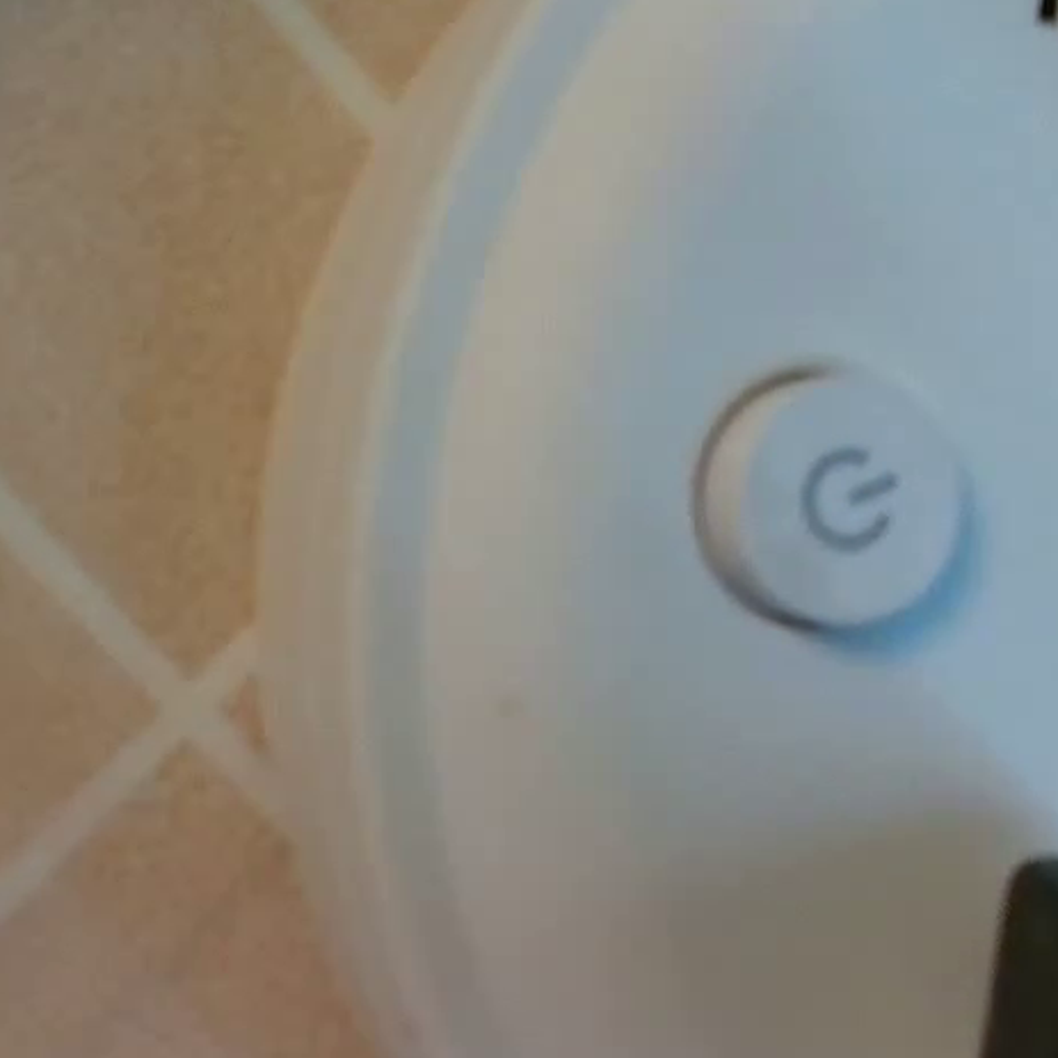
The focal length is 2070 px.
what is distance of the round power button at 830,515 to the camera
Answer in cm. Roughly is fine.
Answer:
About 12 cm.
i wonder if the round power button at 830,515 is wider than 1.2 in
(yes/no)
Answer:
No.
